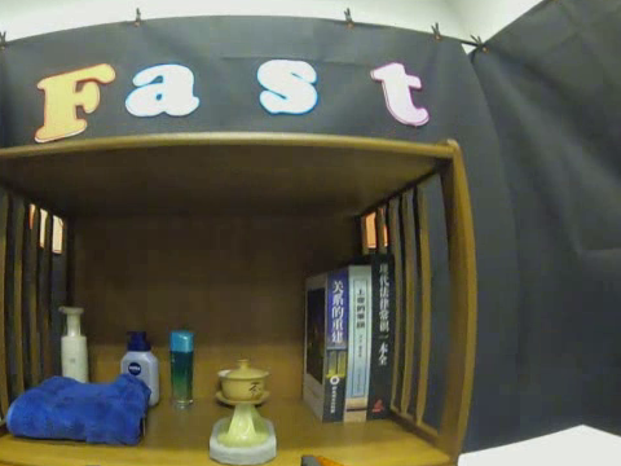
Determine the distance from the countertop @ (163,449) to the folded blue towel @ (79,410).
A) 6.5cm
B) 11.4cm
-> B
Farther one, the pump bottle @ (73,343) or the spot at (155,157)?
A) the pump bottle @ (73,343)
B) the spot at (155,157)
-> A
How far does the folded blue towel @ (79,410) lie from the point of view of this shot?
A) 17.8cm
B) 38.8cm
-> B
